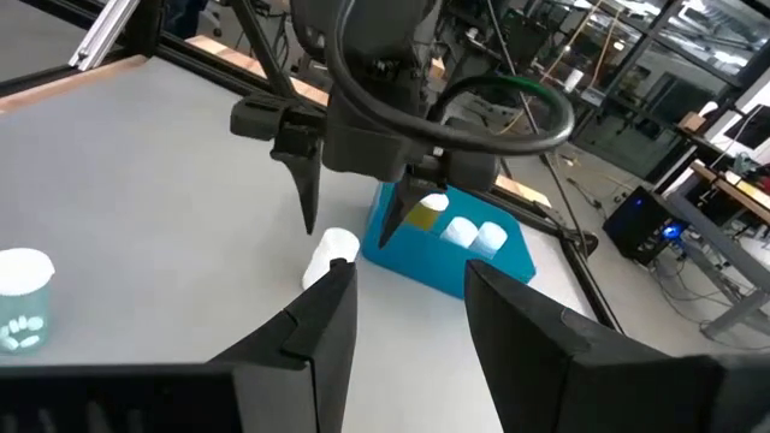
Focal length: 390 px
Which way should the white cap located at [25, 264] slide to reach the nearer side edge of the photo, right or left? Answer: left
To come at the white cap located at [25, 264] from its side facing away from the gripper, should you approach it from its right or left, in the camera's view? Answer: left
